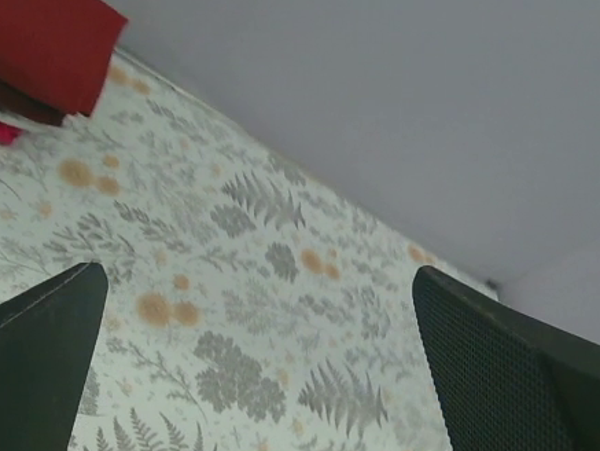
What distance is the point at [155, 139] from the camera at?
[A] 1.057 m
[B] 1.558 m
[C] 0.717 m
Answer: C
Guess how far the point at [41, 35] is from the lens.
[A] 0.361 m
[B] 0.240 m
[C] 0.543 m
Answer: C
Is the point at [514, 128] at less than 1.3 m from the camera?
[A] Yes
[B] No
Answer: A
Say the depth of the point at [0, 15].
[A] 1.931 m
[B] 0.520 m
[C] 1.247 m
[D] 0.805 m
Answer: B
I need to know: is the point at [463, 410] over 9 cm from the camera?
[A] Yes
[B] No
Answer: A
